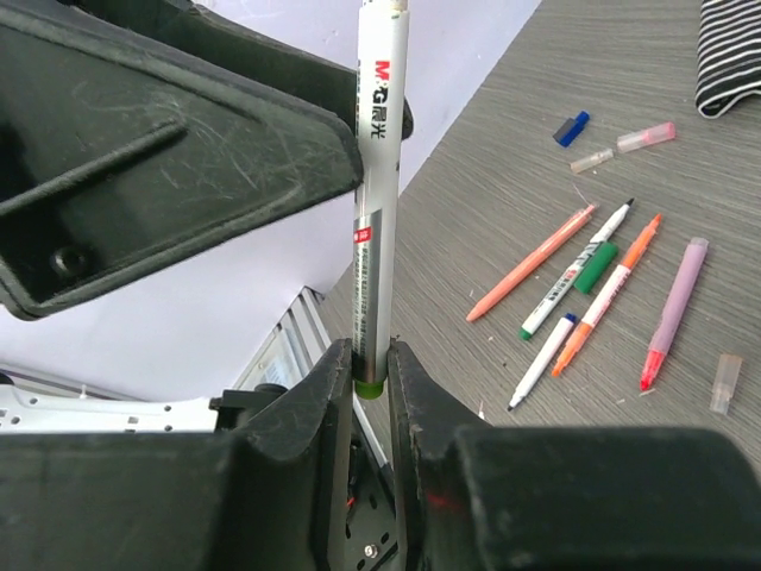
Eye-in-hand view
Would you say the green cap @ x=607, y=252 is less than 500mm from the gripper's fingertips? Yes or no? Yes
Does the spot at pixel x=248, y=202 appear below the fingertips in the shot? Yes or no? No.
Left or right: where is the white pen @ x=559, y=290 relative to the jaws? Pretty sure it's right.
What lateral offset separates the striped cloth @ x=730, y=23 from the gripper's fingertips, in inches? 10.4in to the right, more or less.
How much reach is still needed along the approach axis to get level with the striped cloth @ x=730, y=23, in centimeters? Estimated 28.8cm.
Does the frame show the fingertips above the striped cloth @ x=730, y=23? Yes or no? No.
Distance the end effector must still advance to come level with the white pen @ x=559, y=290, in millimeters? Approximately 151mm.
